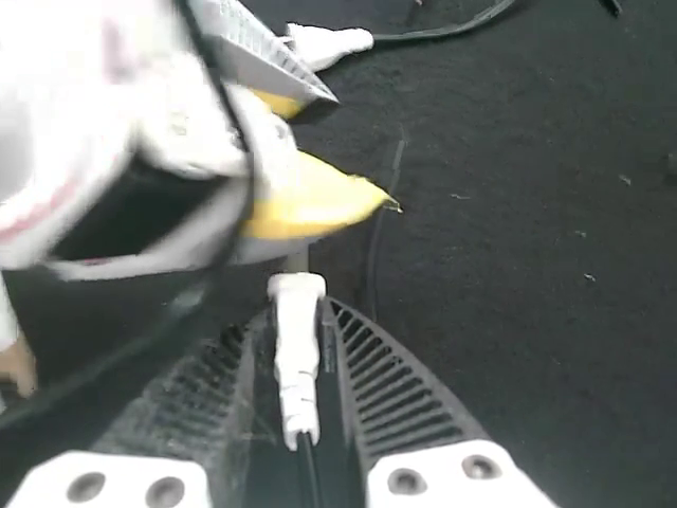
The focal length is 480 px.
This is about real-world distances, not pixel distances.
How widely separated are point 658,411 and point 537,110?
0.16 m

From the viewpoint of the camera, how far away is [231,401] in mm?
92

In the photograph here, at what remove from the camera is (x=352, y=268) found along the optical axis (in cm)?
21.3

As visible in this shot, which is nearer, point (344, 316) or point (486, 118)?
point (344, 316)

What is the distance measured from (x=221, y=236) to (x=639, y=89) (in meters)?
0.28

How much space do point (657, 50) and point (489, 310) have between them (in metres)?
0.20

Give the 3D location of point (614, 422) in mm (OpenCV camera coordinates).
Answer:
(123, 77, 211)

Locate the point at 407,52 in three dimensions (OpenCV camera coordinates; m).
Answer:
(0.039, -0.102, 0.253)

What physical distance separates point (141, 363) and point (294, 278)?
0.10 m

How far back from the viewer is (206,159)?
84mm

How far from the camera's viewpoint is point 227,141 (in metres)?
0.09

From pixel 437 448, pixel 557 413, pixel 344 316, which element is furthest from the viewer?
pixel 557 413

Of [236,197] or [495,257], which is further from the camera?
[495,257]

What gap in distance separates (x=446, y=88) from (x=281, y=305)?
175 mm

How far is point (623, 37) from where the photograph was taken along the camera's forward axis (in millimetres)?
284

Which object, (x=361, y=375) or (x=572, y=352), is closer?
(x=361, y=375)

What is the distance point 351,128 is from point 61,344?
15.5 cm

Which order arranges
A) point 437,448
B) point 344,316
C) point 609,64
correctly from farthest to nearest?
1. point 609,64
2. point 344,316
3. point 437,448

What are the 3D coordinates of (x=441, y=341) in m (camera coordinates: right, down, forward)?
(0.048, 0.041, 0.210)

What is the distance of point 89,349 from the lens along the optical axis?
0.19 metres

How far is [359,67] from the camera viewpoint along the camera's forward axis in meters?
0.24

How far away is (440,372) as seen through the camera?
0.674ft

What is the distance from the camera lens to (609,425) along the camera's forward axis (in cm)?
21.0
